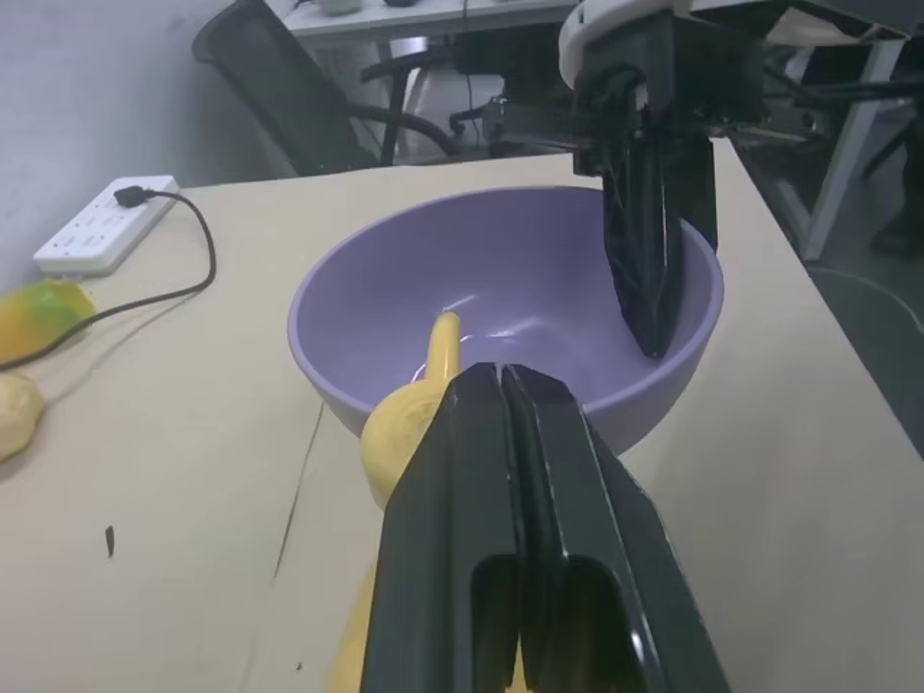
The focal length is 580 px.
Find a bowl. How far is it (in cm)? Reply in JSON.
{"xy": [507, 296], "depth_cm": 24.4}
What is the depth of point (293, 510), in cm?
35.7
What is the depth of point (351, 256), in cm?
23.0
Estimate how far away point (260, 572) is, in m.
0.330
